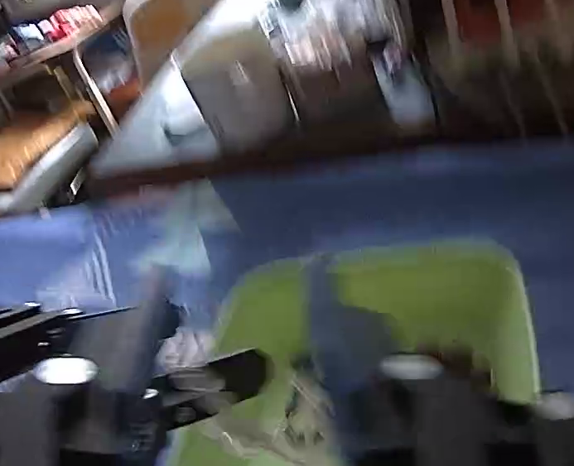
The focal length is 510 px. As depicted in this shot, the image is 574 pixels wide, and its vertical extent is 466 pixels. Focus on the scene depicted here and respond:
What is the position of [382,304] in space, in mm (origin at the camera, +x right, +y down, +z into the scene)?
(56, 43, 295)

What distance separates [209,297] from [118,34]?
6.102 ft

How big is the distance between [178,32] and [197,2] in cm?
9.0

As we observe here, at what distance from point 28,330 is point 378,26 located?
1.143 ft

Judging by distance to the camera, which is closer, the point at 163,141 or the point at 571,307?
the point at 571,307

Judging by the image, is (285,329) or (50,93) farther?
(50,93)

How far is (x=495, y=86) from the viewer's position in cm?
37.0

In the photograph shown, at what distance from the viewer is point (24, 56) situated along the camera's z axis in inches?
62.35

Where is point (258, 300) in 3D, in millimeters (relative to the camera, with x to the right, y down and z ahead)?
(-17, 42, 313)

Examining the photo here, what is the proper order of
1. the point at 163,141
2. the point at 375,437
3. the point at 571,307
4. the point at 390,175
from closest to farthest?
the point at 375,437
the point at 571,307
the point at 390,175
the point at 163,141

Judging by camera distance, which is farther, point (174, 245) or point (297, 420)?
point (174, 245)

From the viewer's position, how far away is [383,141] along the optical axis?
0.399 m

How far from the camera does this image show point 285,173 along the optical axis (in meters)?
0.431

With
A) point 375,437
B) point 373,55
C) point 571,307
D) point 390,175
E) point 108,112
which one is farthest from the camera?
point 108,112

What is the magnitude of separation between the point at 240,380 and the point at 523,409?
10.7cm

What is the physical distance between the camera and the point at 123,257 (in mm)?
459

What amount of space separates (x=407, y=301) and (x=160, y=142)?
33.5 centimetres

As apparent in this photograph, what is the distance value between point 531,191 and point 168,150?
0.343 meters

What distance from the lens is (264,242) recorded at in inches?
16.23

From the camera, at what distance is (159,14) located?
1.118m

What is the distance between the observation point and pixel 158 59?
117.6 centimetres

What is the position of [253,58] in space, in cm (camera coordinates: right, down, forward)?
(-2.7, -14.5, 40.8)

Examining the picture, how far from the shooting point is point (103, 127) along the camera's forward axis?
170.0 centimetres
